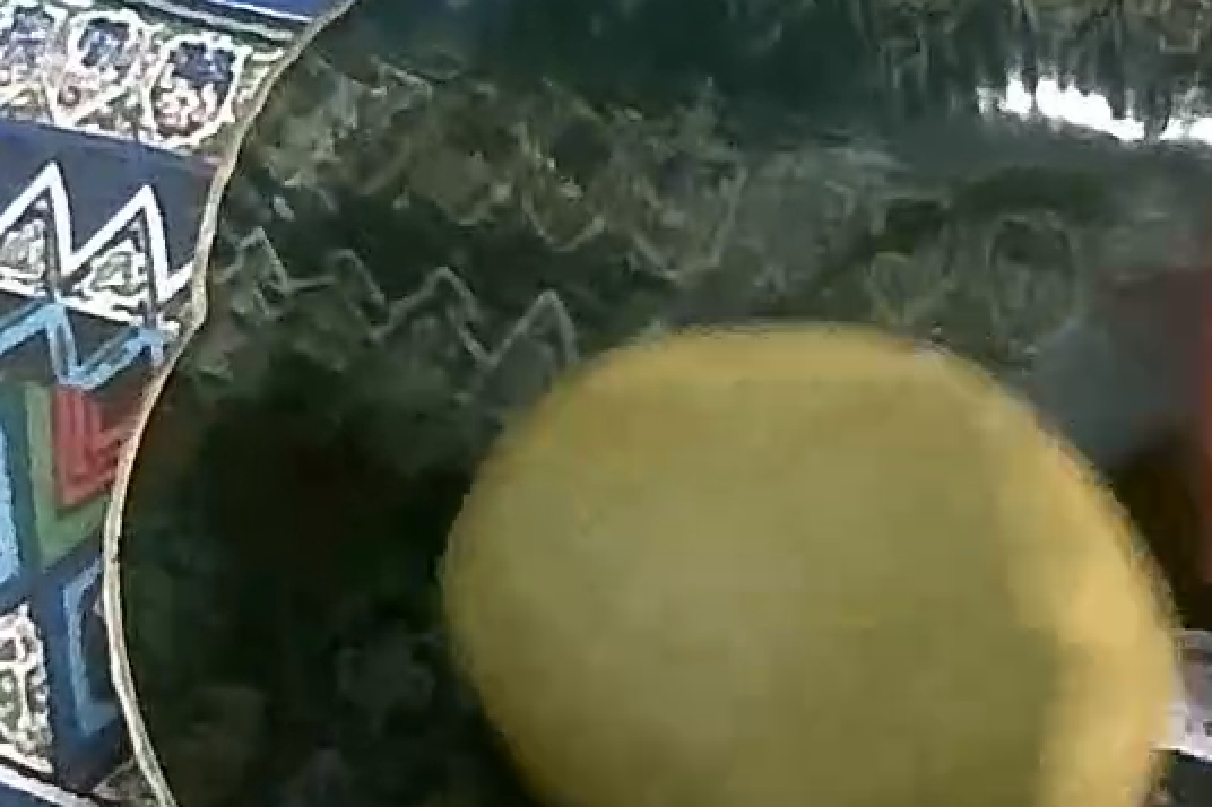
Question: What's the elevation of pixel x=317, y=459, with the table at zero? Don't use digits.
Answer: Twenty-four millimetres.

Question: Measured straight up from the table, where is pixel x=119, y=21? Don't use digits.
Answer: Zero millimetres.

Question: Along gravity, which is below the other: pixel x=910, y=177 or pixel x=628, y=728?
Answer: Pixel x=910, y=177.

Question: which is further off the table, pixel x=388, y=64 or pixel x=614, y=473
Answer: Pixel x=614, y=473.

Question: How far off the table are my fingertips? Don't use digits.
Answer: Fifty millimetres.

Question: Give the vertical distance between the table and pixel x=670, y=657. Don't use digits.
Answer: Fifty-six millimetres.

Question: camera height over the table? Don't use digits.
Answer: One hundred eighty-three millimetres.

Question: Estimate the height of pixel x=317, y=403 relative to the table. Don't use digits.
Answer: Twenty-five millimetres.

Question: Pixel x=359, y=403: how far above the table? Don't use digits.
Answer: Twenty millimetres.

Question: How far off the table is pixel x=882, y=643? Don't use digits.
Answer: Fifty-nine millimetres.

